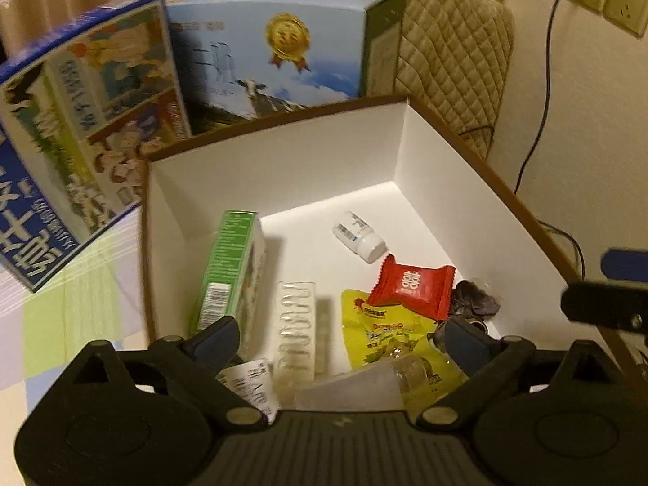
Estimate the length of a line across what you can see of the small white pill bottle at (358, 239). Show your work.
Actual size ≈ 3.0 cm
Opposite edges: (349, 249), (371, 226)
Size in the image = √((371 - 349)² + (249 - 226)²) = 32 px
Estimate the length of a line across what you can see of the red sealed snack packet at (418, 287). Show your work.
Actual size ≈ 6.3 cm
Opposite edges: (378, 277), (451, 295)
Size in the image = √((451 - 378)² + (295 - 277)²) = 75 px
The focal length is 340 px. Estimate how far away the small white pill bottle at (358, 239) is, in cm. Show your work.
Depth = focal length × actual size / size in the image = 340 × 3.0 / 32 = 31.9 cm
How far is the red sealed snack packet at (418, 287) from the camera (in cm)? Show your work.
Depth = focal length × actual size / size in the image = 340 × 6.3 / 75 = 28.6 cm
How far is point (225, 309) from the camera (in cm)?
22.0
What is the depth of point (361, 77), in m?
0.270
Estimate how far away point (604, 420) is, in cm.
4.6
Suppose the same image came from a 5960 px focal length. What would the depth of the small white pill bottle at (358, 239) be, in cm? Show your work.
Depth = focal length × actual size / size in the image = 5960 × 3.0 / 32 = 558.8 cm
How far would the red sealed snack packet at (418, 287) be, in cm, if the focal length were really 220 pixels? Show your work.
Depth = focal length × actual size / size in the image = 220 × 6.3 / 75 = 18.5 cm
